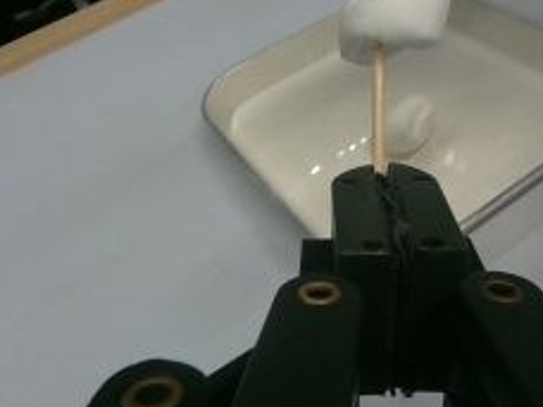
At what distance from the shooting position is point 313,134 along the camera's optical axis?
0.801 feet

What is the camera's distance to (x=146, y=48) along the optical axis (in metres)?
0.344

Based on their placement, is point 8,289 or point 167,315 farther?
point 8,289

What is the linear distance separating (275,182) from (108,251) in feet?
0.256

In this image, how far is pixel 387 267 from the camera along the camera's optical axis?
7.8cm

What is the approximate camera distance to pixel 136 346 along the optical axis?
19.7 cm

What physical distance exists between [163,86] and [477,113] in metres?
0.179

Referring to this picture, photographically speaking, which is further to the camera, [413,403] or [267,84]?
[267,84]

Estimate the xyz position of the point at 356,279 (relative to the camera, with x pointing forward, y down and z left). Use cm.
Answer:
(7.9, 1.2, -1.3)

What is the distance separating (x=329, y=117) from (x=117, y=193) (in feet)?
0.353

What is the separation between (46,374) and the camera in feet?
0.658

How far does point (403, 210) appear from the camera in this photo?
0.292ft

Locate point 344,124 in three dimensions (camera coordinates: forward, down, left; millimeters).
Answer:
(243, -37, -35)

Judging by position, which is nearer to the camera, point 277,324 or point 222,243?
point 277,324

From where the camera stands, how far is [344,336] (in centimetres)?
6.4

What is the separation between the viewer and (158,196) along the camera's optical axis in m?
0.248

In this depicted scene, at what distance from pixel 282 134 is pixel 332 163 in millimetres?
34

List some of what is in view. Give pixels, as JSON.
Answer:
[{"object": "thin wooden skewer", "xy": [377, 86]}, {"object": "white marshmallow", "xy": [398, 5]}]
